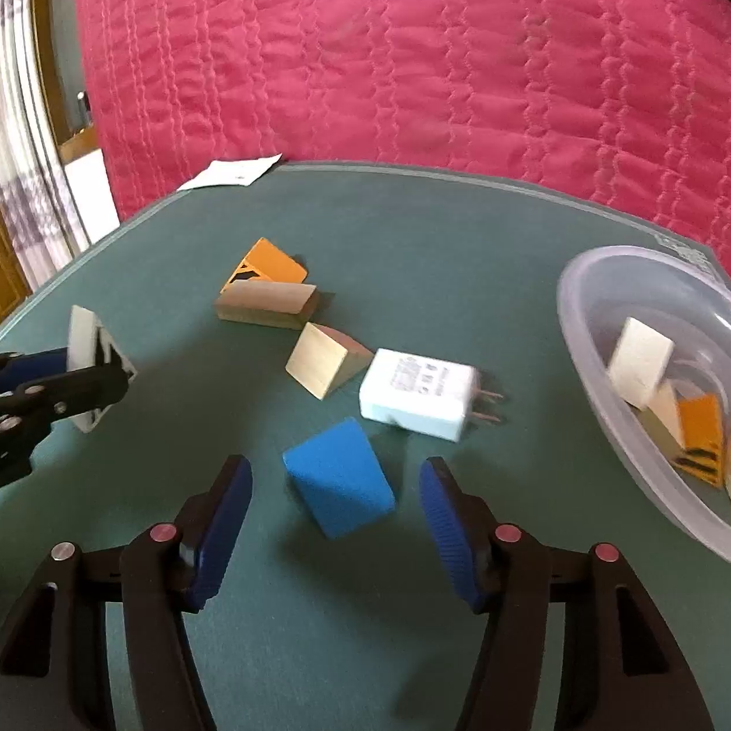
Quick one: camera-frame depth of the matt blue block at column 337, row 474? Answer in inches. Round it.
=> About 5 in.
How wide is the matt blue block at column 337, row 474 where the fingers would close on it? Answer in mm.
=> It measures about 29 mm.
